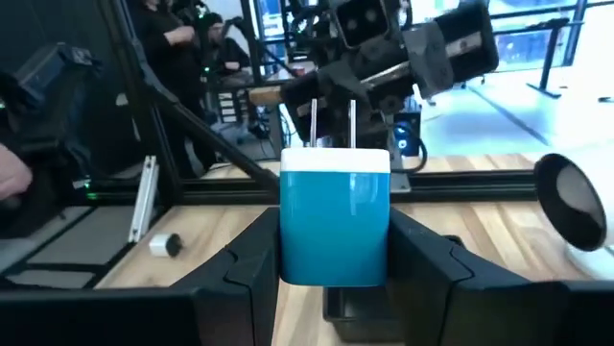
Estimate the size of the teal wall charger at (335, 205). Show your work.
True size ≈ 3.9 cm
Edges: (335, 148), (335, 286)
Size in the image = 286 - 148 = 138 px
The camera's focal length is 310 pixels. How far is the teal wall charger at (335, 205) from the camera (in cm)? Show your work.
Depth = focal length * true size / size in the image = 310 * 3.9 / 138 = 8.8 cm
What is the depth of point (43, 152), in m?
0.595
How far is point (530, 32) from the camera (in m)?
3.517
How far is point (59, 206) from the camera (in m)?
0.643
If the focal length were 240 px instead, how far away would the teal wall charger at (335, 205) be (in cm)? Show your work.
Depth = focal length * true size / size in the image = 240 * 3.9 / 138 = 6.8 cm
